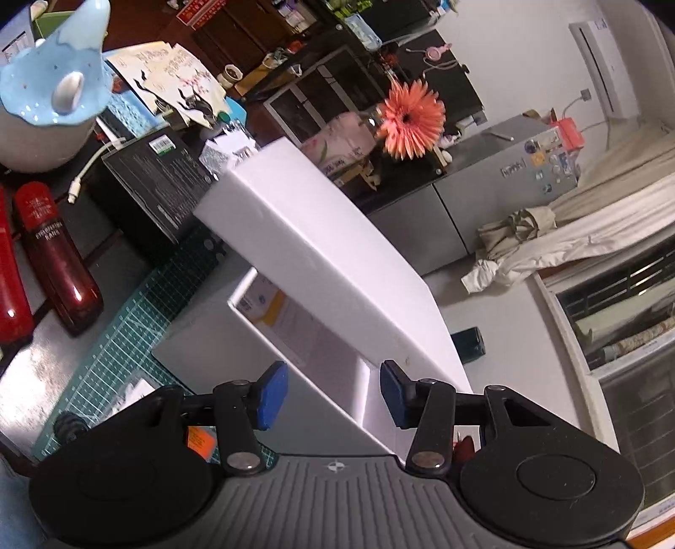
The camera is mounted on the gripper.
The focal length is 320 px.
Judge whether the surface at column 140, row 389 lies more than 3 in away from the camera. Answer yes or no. yes
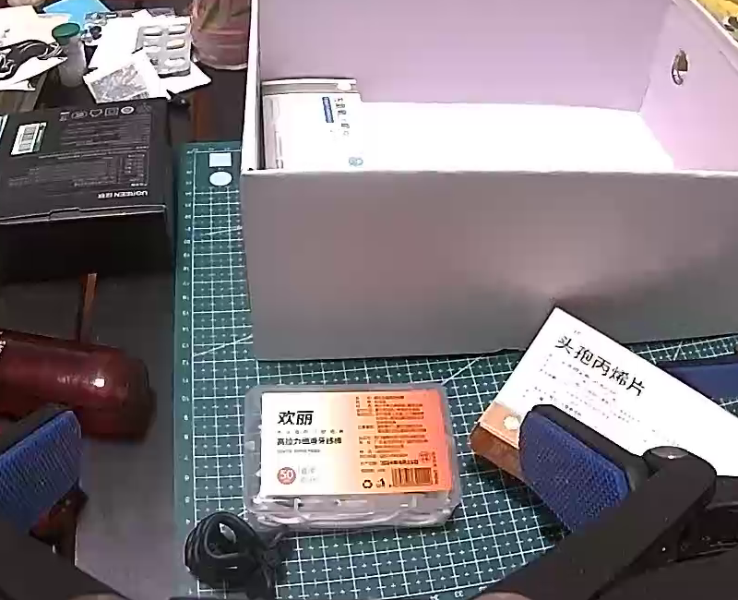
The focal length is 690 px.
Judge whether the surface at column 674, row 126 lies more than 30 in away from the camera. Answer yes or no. no
